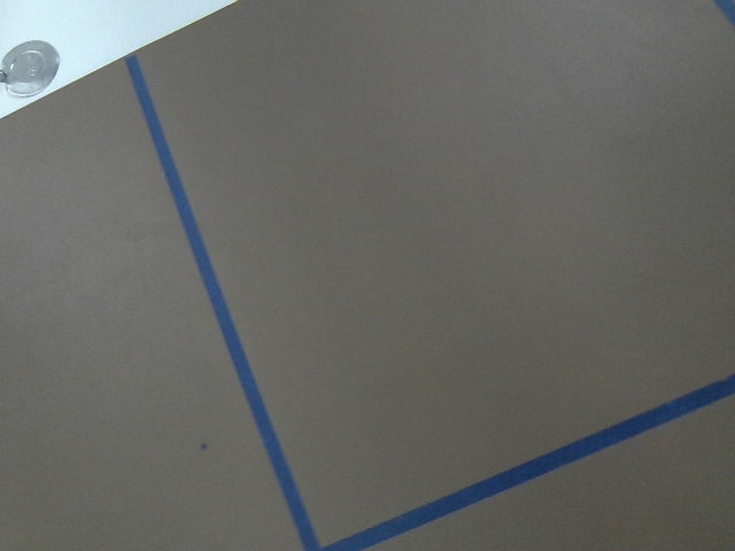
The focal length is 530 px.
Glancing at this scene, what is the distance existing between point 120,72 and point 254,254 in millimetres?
196

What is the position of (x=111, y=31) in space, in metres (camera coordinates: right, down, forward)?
(-0.227, -0.219, 0.472)

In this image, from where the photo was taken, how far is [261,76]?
1.323ft

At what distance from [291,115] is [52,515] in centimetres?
32.5

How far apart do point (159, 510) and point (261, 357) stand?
0.391 feet

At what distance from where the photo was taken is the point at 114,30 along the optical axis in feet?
1.55

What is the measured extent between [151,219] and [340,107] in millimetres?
162

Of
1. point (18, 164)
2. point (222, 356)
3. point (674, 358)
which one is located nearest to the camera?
point (674, 358)

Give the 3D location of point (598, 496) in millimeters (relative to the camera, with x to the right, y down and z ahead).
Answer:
(135, 128, 310)

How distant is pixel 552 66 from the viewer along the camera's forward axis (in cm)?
36.7

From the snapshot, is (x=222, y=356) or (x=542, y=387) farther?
(x=222, y=356)

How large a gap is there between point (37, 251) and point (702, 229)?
465 millimetres

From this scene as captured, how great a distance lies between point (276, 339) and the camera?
0.36 metres

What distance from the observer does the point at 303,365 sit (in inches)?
13.93

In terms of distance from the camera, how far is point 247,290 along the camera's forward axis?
371 mm

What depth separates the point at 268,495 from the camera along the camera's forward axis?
0.34 m

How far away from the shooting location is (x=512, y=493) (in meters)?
0.32

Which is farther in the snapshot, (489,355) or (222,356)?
(222,356)

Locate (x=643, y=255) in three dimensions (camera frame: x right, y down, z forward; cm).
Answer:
(17.2, -1.4, 33.2)

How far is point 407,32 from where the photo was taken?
0.39 meters

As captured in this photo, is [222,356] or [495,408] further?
[222,356]

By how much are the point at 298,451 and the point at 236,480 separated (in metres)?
0.04

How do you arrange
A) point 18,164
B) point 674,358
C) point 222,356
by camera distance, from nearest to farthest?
point 674,358, point 222,356, point 18,164
